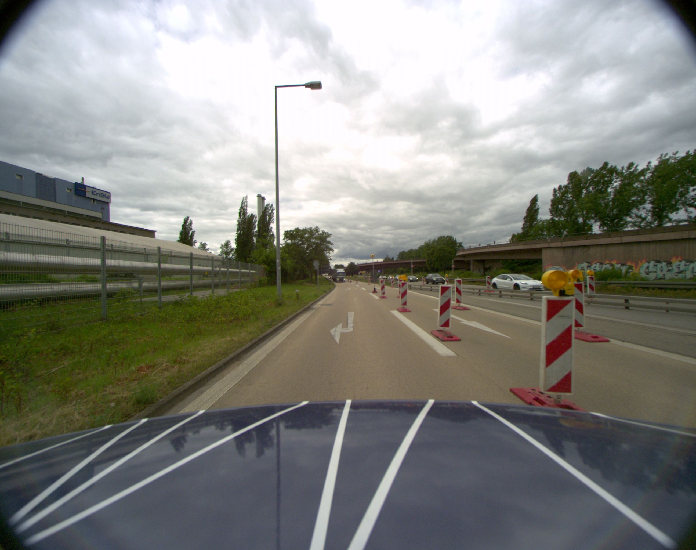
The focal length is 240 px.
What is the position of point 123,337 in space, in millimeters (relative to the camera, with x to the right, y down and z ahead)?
(-5710, 1511, 6182)

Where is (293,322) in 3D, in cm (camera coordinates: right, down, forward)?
(-211, 171, 929)

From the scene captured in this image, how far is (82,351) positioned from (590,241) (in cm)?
4165

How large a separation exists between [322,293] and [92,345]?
17229 mm

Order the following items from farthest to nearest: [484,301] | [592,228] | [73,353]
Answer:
[592,228], [484,301], [73,353]

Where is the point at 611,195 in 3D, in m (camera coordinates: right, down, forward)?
(43.12, -13.53, 40.25)

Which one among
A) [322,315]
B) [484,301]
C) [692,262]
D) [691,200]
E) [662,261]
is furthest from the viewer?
[691,200]

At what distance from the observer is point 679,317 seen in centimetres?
819

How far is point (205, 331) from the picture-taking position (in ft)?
24.7

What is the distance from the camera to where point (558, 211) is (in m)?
50.5

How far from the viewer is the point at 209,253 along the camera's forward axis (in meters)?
46.6

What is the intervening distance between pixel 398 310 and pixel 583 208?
5464 cm

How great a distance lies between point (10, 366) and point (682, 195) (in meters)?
54.7

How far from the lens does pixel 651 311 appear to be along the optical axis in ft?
28.5

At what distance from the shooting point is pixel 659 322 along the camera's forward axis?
760 cm

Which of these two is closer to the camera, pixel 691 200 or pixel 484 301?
pixel 484 301

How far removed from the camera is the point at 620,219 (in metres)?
42.8

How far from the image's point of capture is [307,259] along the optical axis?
4524 centimetres

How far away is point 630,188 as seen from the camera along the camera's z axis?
3691 cm

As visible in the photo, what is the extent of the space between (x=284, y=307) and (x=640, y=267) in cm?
3413

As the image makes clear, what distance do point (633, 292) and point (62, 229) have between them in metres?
52.1

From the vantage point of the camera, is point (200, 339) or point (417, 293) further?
point (417, 293)

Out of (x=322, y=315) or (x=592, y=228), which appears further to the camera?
(x=592, y=228)
